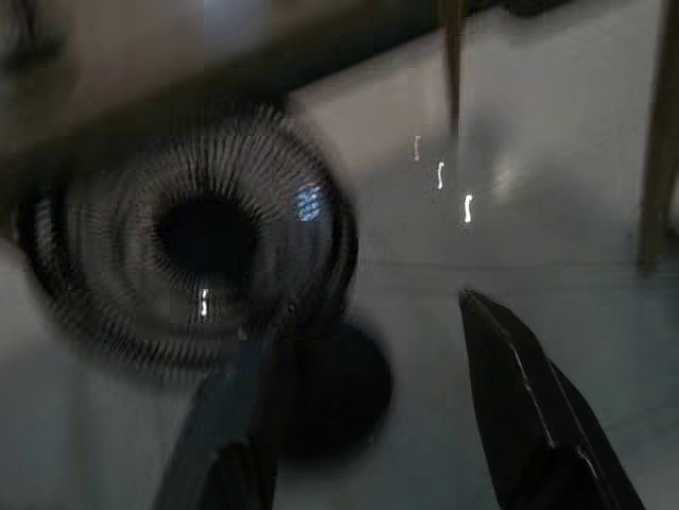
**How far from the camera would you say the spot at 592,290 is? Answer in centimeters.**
roughly 85.1 cm

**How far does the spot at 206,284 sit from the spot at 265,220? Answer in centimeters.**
roughly 9.9 cm

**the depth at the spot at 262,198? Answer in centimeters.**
roughly 48.1 cm

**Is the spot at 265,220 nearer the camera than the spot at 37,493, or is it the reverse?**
the spot at 265,220

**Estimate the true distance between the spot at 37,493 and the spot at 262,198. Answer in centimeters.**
roughly 80.5 cm

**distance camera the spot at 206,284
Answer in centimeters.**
roughly 48.8 cm

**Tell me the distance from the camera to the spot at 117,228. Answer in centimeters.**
roughly 44.5 cm

